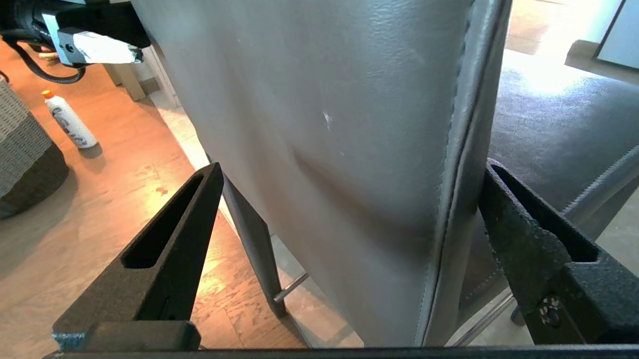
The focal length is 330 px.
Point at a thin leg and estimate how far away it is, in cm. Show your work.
Location: (251, 227)
Opposite edges: (244, 249), (270, 239)
Apparent size = sqrt((270 - 244)^2 + (249 - 239)^2) = 28 px
True size: about 4.7 cm
Depth = focal length * true size / apparent size = 330 * 4.7 / 28 = 55.4 cm
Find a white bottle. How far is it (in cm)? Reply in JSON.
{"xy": [65, 116], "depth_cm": 131.6}
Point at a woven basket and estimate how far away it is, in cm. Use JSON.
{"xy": [34, 170], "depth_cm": 117.2}
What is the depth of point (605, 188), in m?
0.27
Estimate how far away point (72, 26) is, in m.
0.30
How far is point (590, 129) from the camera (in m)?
0.31
